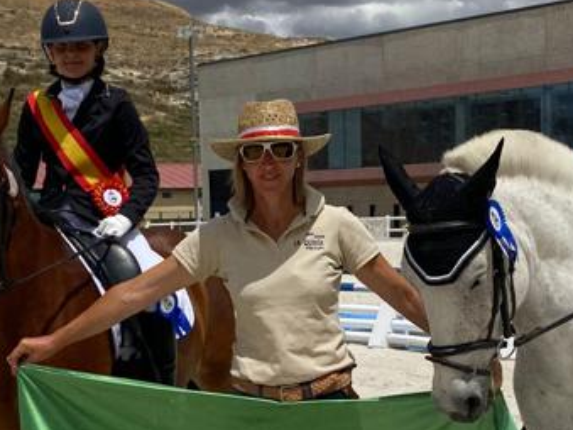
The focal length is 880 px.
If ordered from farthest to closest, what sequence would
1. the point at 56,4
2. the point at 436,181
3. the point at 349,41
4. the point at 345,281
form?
the point at 349,41
the point at 345,281
the point at 56,4
the point at 436,181

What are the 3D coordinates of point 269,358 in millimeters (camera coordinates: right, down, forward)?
(-65, 555, 3410)

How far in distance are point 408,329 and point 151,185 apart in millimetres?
8430

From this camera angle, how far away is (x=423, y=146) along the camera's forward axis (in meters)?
45.7

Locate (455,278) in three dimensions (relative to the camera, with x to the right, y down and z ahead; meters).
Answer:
(0.55, 0.21, 2.84)

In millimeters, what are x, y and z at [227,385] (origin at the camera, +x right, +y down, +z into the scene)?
(-367, 1057, 5465)

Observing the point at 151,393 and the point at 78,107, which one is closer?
the point at 151,393

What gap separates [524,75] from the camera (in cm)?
4091

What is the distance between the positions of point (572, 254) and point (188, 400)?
163cm

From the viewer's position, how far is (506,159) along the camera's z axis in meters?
3.35

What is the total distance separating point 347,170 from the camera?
48279mm

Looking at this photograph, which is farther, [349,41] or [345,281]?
[349,41]

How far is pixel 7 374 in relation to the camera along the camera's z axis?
3.92 m

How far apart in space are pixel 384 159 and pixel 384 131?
44.8 metres

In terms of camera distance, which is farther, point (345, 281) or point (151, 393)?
point (345, 281)

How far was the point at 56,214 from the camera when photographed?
447 centimetres

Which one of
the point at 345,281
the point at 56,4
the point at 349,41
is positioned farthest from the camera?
the point at 349,41

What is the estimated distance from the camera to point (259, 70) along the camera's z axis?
177 feet

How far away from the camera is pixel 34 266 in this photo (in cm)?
407

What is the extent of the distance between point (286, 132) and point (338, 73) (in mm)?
46822

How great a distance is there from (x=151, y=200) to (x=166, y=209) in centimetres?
5814

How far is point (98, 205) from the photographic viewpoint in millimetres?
4562

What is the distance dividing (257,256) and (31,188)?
1.79 meters
